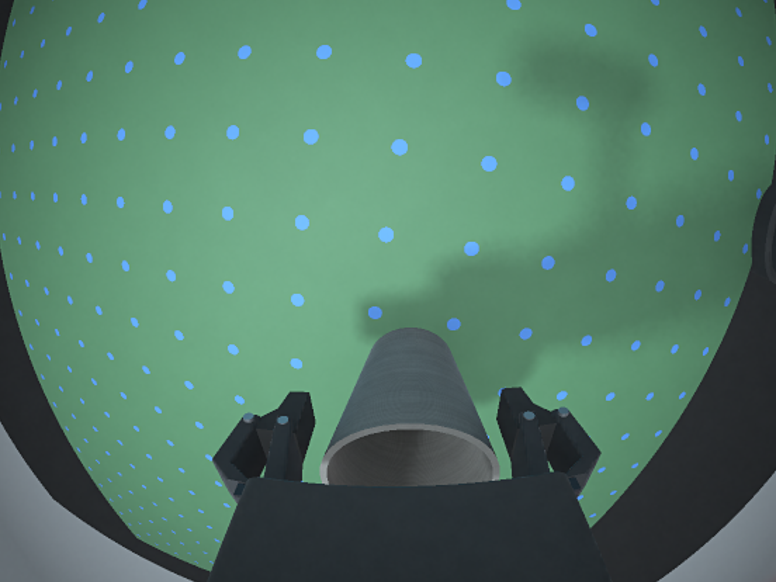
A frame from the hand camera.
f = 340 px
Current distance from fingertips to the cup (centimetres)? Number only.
1.6
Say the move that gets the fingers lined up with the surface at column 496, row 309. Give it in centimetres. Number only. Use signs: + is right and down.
[5.6, -1.8]
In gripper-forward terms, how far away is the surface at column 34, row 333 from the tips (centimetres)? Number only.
8.2
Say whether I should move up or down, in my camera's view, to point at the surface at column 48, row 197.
up
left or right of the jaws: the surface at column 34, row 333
left
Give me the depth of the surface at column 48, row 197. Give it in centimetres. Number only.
17.9
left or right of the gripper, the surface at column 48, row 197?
left
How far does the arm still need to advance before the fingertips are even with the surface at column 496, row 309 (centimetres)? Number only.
6.8
